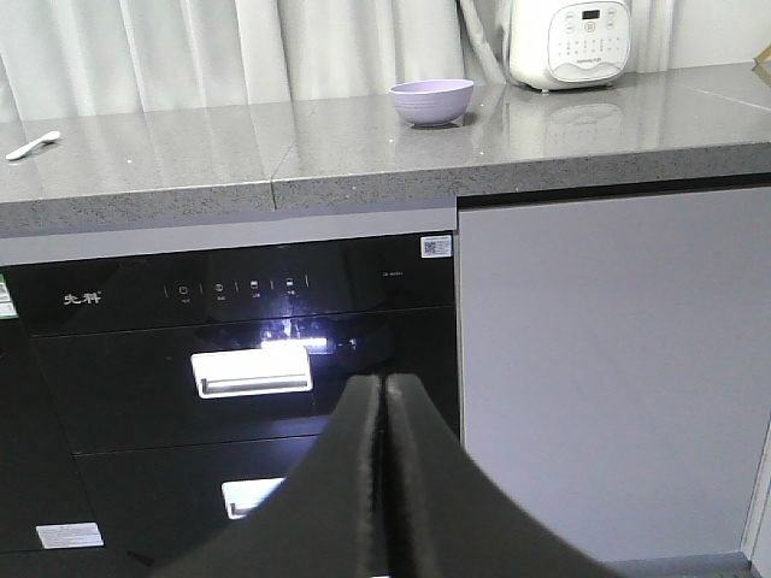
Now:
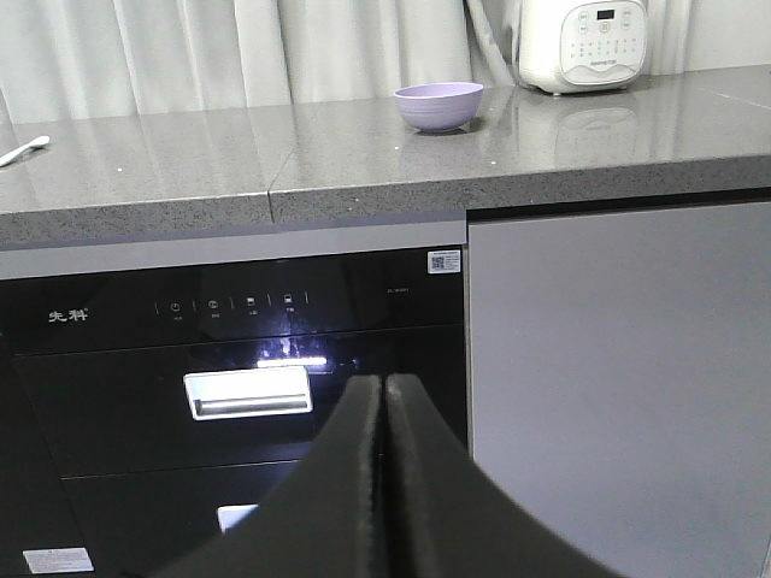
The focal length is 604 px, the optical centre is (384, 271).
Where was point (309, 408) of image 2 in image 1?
[309, 387]
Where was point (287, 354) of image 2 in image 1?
[288, 335]
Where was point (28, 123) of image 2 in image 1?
[36, 120]
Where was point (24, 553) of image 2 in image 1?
[37, 528]
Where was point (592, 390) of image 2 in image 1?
[576, 369]
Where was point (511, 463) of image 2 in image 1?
[501, 439]
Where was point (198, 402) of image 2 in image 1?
[204, 381]
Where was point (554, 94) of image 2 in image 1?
[543, 91]
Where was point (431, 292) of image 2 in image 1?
[424, 275]
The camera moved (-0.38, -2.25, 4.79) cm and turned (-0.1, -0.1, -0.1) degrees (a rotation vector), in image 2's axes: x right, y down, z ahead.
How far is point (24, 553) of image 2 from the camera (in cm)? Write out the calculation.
In image 1: (37, 528)
Lens distortion: small
With the camera's turn undone = (37, 528) rotated by (0.1, 0.1, 0.1) degrees = (38, 526)
Disparity in y = 526 - 553 = -27 px
Pixels from centre = 526 - 271 = 255 px
Depth = (focal length * move down - pixels from centre * move ahead) / disparity = (604 * (-2.25) - 255 * 4.79) / (-27) = (-1359 - 1221.45) / (-27) = -2580.45 / (-27) = 95.6 cm
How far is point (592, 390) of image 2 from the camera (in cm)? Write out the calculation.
In image 1: (576, 369)
Lens distortion: small
With the camera's turn undone = (576, 369) rotated by (0.1, 0.1, 0.1) degrees = (577, 368)
Disparity in y = 368 - 390 = -22 px
Pixels from centre = 368 - 271 = 97 px
Depth = (focal length * move down - pixels from centre * move ahead) / disparity = (604 * (-2.25) - 97 * 4.79) / (-22) = (-1359 - 464.63) / (-22) = -1823.63 / (-22) = 82.9 cm
